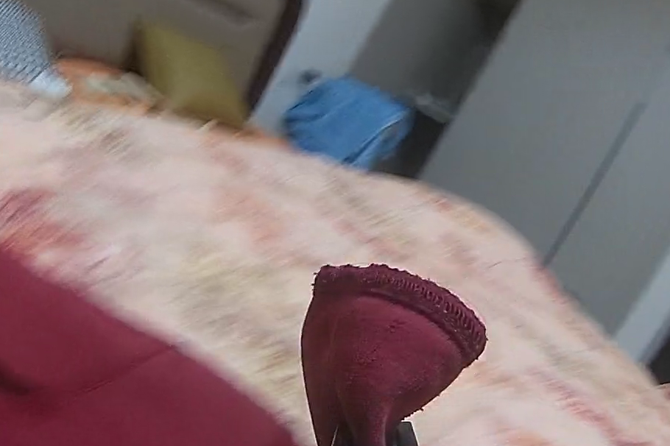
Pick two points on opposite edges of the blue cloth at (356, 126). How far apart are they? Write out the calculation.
Real span: about 53.0 cm
Endpoints: (298, 100), (398, 145)
Span in pixels = sqrt((398 - 298)^2 + (145 - 100)^2) = 110 px
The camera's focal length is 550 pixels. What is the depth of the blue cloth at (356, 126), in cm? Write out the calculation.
Distance from the camera = focal length * real span / span in pixels = 550 * 53.0 / 110 = 265.0 cm
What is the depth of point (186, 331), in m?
0.416
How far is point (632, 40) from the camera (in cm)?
234.5
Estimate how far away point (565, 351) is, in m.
1.055
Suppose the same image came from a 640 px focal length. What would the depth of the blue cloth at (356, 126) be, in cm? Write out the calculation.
Distance from the camera = focal length * real span / span in pixels = 640 * 53.0 / 110 = 308.4 cm
